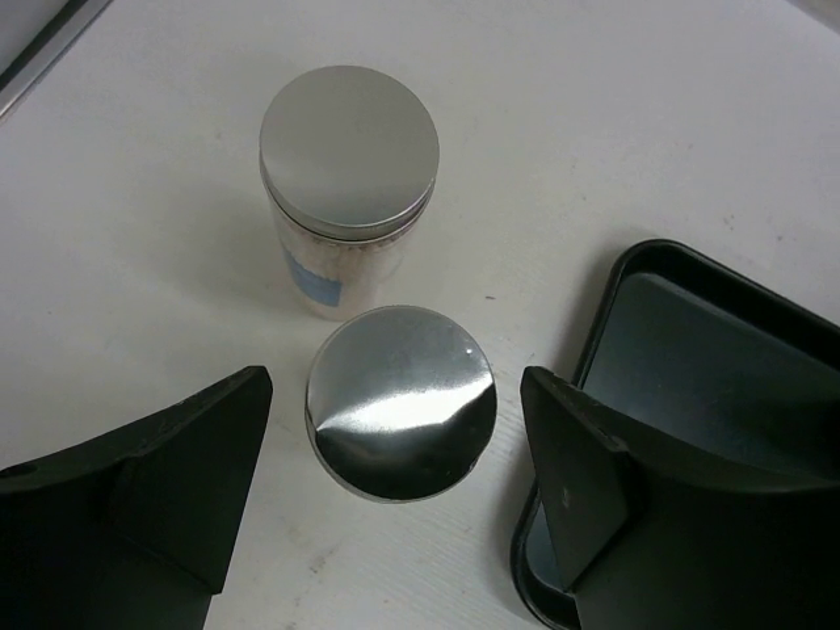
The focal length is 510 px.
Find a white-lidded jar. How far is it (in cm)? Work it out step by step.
Pixel: (348, 137)
Edges: (273, 211), (437, 163)
Size in the image = √((437 − 273)² + (211 − 163)²) = 171 px
Actual size ≈ 5.5 cm
Distance from the camera = focal length × actual size / size in the image = 510 × 5.5 / 171 = 16.4 cm
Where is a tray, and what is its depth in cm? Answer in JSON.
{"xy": [684, 331], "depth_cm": 33.7}
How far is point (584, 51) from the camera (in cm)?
36.5
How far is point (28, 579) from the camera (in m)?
0.060
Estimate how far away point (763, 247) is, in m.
0.360
